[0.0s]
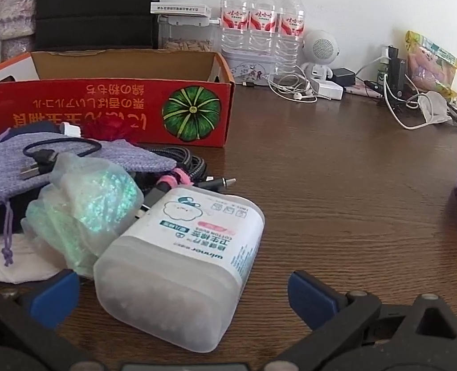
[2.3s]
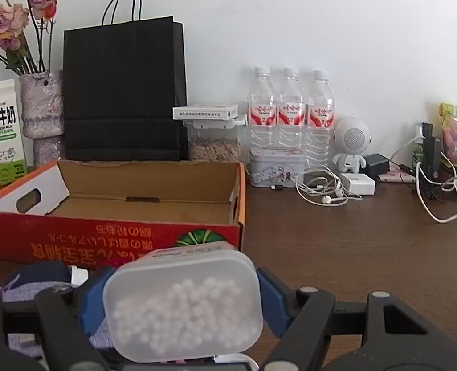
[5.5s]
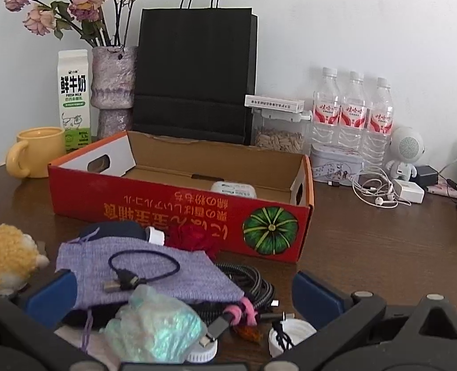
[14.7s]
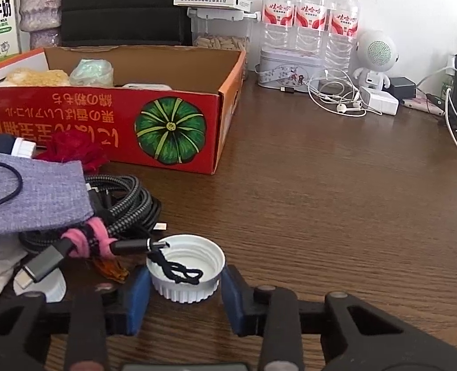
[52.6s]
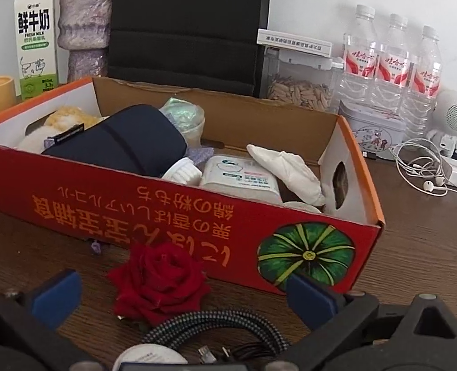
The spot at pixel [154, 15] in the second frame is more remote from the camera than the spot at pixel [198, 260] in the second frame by 552 mm.
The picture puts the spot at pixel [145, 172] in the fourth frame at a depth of 274 mm.
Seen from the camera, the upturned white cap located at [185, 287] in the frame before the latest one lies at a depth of 135 mm.
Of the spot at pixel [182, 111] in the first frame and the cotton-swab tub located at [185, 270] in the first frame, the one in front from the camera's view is the cotton-swab tub located at [185, 270] in the first frame.
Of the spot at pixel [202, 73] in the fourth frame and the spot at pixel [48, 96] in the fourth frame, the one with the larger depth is the spot at pixel [202, 73] in the fourth frame.
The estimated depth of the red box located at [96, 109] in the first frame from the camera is 313 mm.
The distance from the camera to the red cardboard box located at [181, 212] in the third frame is 363 mm.
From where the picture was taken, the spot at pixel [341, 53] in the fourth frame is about 576 mm away.
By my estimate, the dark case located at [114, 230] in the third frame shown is 305 mm from the camera.
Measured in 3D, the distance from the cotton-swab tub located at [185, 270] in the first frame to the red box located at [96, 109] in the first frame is 238 mm.
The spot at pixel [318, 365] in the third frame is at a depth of 58 mm.
